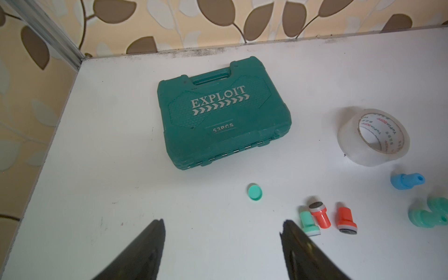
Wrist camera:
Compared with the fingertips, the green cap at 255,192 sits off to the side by 6 centimeters right.
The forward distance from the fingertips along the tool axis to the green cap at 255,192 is 16 centimeters.
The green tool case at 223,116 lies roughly 23 centimeters from the fingertips.
